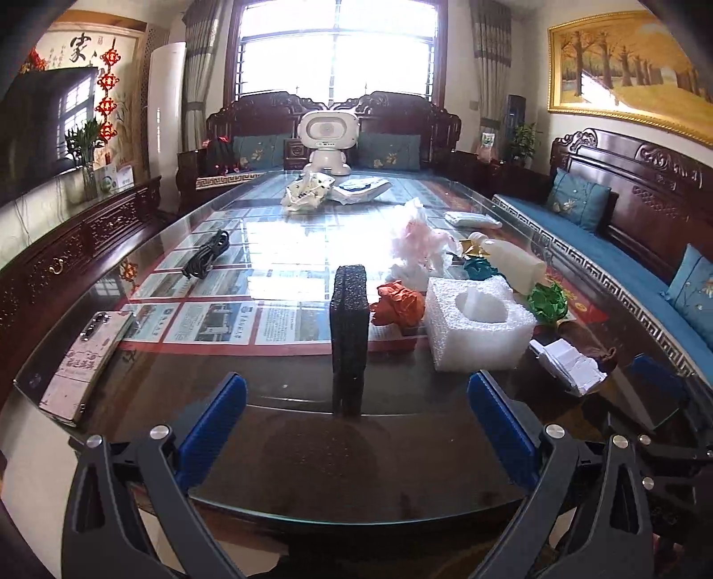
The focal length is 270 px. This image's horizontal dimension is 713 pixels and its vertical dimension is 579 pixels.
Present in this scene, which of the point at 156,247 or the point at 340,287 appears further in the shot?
the point at 156,247

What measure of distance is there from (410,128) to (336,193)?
1838 millimetres

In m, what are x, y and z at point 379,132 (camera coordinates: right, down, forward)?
(0.180, -1.380, 2.002)

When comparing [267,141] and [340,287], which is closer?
[340,287]

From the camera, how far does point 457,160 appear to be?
164.1cm

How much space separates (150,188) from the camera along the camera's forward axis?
1401 mm

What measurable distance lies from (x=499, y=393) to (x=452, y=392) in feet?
0.434

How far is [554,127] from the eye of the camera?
145.8 centimetres

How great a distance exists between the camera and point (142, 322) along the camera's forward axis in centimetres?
24.8

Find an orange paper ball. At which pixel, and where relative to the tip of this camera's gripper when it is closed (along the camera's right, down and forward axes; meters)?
[398,305], offset (0.037, -0.027, 0.120)

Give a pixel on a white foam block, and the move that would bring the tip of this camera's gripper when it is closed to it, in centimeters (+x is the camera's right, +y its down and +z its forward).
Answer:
[479,328], offset (9.7, -1.0, 7.1)

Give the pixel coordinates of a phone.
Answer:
[87, 356]

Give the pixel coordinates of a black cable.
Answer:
(205, 254)

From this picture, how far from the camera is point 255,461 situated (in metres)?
0.149

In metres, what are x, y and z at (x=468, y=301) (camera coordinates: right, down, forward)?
(0.107, 0.004, 0.252)

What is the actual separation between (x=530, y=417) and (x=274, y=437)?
0.160m

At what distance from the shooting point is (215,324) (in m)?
0.260

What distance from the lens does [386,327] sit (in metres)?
0.277

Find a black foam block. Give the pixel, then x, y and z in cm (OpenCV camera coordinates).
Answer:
(350, 339), at (-0.5, 3.0, 19.4)

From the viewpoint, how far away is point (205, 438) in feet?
0.229

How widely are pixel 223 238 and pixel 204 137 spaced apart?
7.890 ft

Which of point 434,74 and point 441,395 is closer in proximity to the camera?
point 441,395
